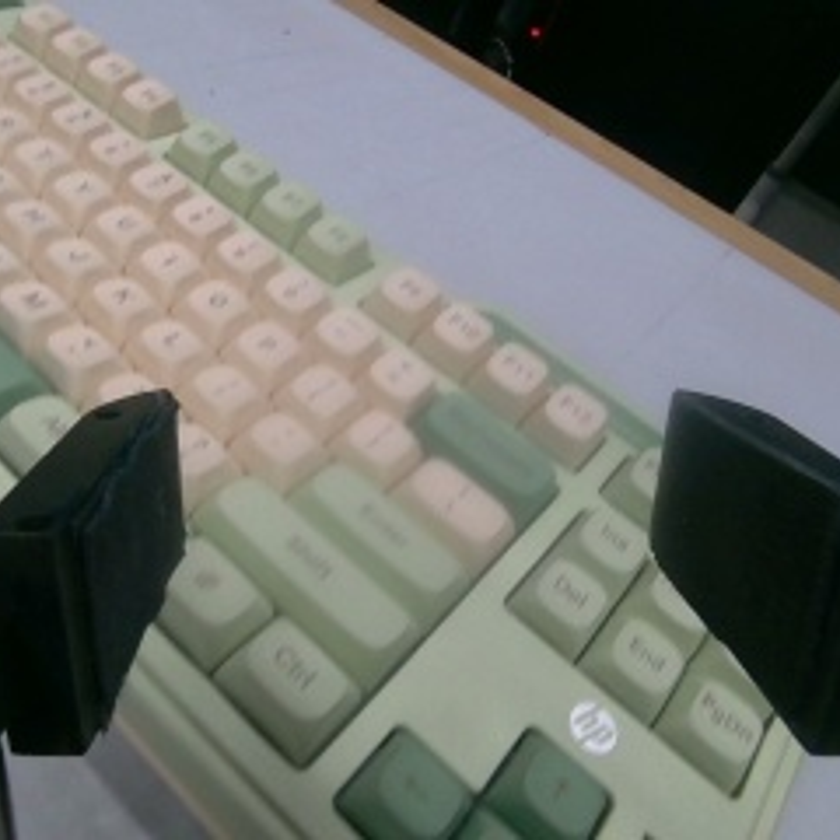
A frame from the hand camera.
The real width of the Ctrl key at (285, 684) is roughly 2.2cm.
